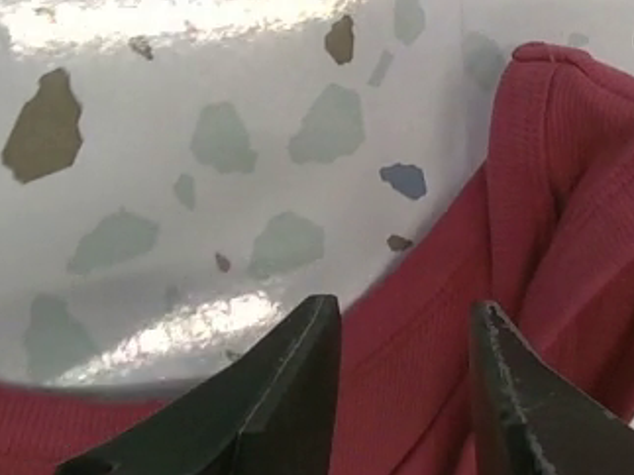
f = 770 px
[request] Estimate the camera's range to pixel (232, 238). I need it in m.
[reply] 0.197 m
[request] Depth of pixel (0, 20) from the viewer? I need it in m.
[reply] 0.168 m
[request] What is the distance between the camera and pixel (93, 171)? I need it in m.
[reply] 0.181 m
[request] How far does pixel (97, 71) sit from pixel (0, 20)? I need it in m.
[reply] 0.021 m
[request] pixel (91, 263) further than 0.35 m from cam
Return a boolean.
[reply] false
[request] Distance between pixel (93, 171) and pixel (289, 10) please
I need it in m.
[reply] 0.060 m
